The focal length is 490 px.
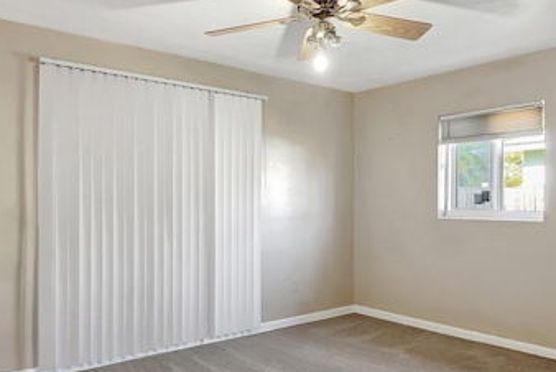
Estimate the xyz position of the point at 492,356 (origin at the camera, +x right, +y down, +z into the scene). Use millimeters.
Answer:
(1692, 1355, 3873)

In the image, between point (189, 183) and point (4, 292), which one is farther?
point (189, 183)

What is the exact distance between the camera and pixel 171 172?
391 cm

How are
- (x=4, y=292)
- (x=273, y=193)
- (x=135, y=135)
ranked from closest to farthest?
(x=4, y=292) < (x=135, y=135) < (x=273, y=193)

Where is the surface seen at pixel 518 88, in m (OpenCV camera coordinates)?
(1.96, -0.79, 4.15)

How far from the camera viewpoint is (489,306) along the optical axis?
425 cm

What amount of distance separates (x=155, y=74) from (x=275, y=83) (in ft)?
4.13

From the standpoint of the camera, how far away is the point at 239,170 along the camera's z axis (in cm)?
436

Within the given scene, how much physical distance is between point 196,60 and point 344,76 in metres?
1.43

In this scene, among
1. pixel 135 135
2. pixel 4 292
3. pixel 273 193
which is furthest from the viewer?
pixel 273 193

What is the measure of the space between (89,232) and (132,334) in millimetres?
858

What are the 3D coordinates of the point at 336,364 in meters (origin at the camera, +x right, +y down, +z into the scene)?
(0.43, 1.34, 3.61)

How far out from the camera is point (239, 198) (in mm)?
4345

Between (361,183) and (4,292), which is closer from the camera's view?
(4,292)

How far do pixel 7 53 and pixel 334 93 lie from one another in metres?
3.12

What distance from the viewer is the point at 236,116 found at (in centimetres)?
435

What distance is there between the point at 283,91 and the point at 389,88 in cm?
112

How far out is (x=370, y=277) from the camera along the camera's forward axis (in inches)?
205

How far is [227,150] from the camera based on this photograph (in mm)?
4282

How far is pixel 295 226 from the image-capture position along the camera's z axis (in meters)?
4.85

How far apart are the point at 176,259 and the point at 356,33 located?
2187 millimetres

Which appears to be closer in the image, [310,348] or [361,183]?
[310,348]

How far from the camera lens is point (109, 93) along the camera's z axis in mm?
3617
